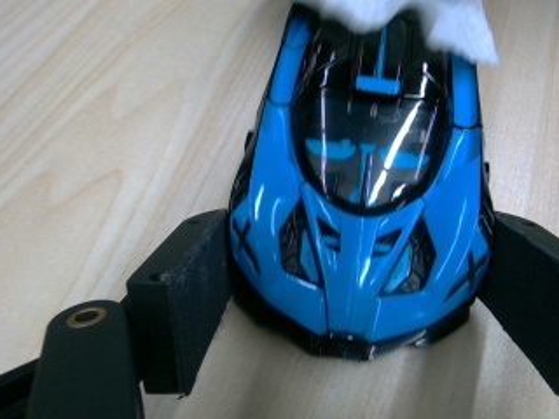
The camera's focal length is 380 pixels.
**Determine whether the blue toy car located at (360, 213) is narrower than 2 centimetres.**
No

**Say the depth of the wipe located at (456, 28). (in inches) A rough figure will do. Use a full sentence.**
The camera is separated from the wipe located at (456, 28) by 4 inches.

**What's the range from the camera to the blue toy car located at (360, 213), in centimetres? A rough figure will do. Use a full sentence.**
The distance from the camera to the blue toy car located at (360, 213) is 8 centimetres.

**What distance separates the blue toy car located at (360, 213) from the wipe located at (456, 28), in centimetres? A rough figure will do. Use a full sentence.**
In the real scene, the blue toy car located at (360, 213) and the wipe located at (456, 28) are separated by 6 centimetres, point to point.

